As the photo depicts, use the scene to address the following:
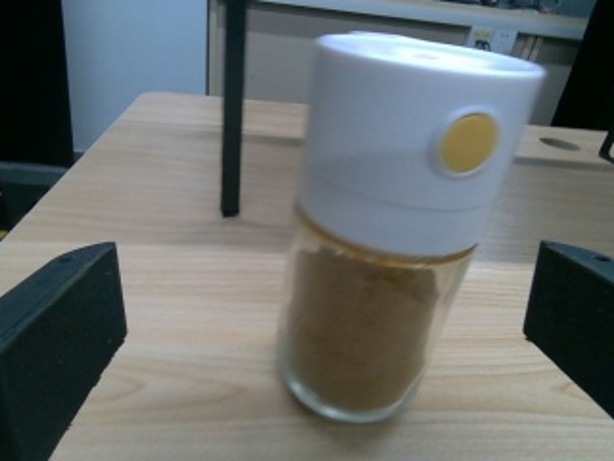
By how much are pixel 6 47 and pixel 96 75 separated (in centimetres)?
30.1

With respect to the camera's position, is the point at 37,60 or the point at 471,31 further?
the point at 471,31

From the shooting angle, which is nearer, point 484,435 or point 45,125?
point 484,435

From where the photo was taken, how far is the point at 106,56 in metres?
1.383

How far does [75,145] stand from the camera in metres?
1.517

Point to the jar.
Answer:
[394, 221]

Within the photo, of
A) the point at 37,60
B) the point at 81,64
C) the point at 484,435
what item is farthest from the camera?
the point at 81,64

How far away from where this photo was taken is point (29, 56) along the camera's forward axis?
45.70 inches

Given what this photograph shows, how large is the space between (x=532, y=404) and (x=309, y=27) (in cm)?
146.8

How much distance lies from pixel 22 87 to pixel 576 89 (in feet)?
5.708

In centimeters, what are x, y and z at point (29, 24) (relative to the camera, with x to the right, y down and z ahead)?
(-78.6, -58.6, 112.2)

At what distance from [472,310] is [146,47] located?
1476 millimetres

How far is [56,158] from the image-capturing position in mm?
1318

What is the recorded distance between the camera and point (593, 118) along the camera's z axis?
1412mm

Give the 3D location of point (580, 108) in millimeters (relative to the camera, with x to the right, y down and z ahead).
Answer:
(889, -398, 1413)

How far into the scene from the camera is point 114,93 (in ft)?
4.741

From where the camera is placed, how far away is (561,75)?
5.263 feet

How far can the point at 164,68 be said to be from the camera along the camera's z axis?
56.02 inches
